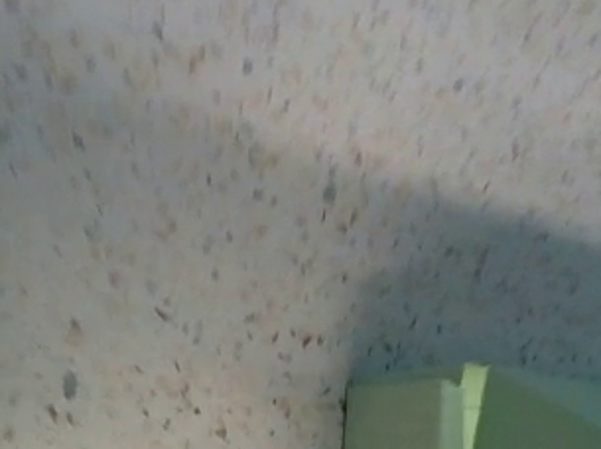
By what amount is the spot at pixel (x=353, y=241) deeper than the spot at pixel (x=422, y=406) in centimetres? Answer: 3.9
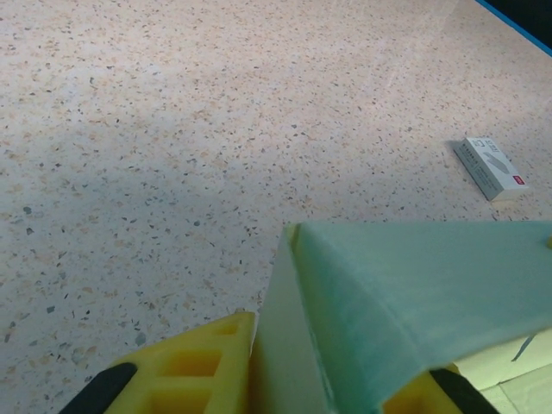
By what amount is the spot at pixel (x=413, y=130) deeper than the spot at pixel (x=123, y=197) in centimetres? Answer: 11.0
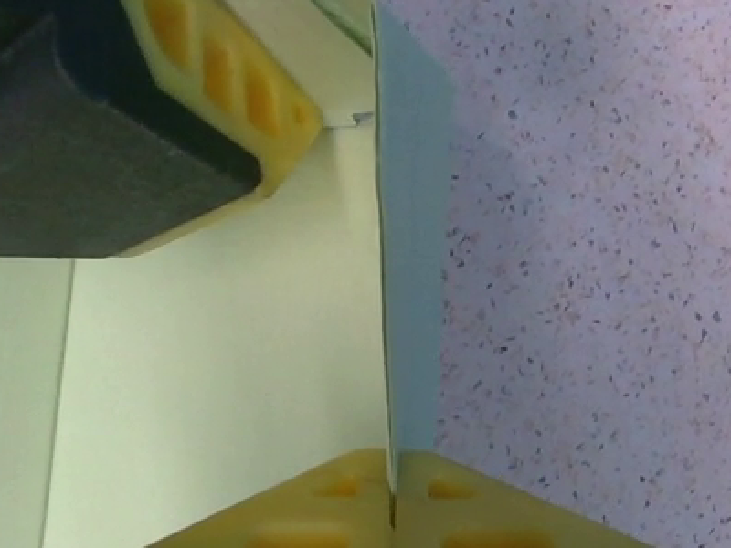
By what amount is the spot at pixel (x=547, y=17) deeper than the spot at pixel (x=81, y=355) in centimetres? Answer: 6.5
